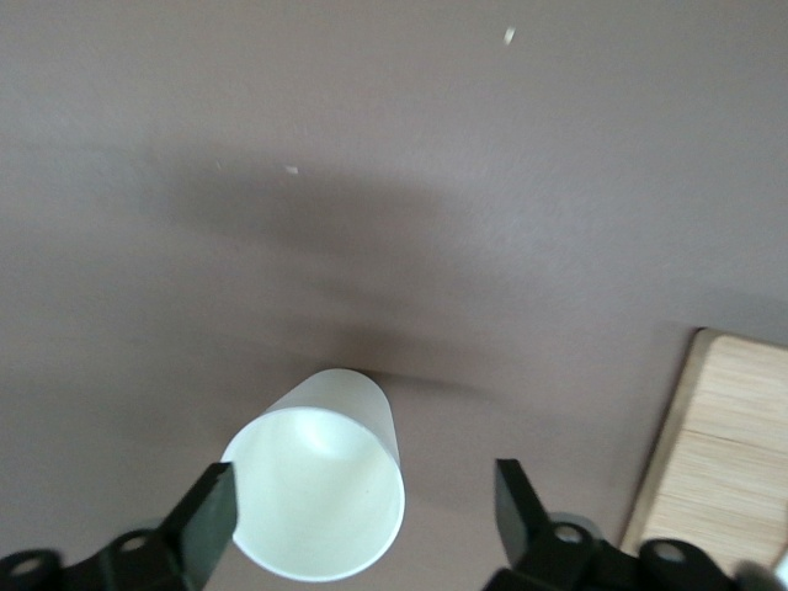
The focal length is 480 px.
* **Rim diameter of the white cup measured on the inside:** 7.1 centimeters
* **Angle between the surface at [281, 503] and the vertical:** 13°
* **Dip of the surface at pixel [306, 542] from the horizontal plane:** 80°
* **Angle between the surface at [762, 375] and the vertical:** 89°
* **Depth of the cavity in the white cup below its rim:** 7.7 centimeters
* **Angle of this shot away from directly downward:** 9°
